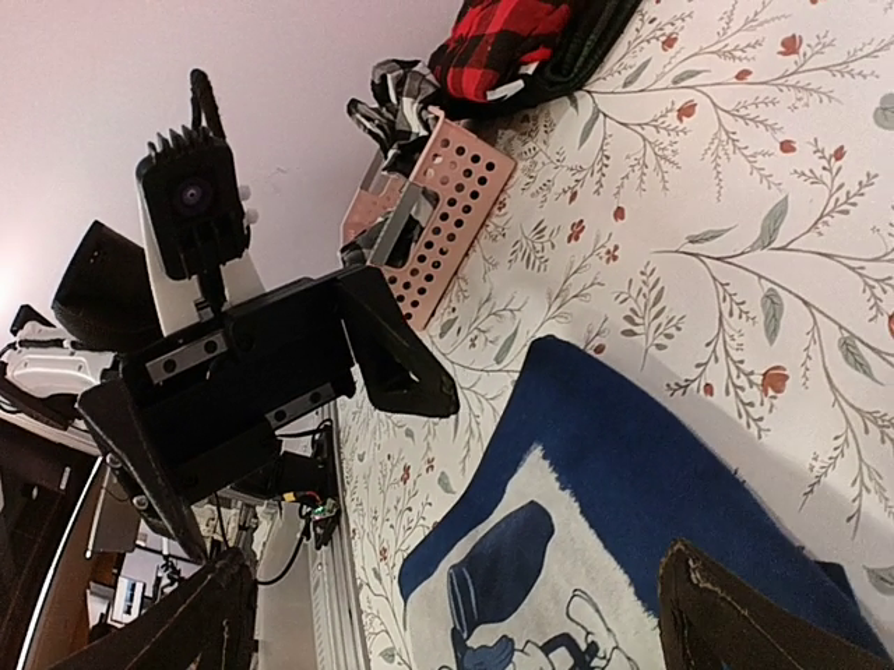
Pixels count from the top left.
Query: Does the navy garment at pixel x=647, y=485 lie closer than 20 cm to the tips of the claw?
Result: yes
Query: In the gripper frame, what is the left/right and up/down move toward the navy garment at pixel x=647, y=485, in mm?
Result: right by 72 mm / down by 33 mm
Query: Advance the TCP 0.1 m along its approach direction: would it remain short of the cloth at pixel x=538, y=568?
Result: no
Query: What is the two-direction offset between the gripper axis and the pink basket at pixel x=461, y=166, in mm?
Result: right by 11 mm / up by 49 mm
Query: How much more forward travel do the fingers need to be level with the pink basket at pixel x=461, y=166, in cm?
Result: around 35.4 cm
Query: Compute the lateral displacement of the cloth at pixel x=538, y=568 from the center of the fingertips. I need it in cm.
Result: right by 3.7 cm
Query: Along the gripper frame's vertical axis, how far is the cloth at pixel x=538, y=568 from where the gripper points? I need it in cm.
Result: down by 8.5 cm
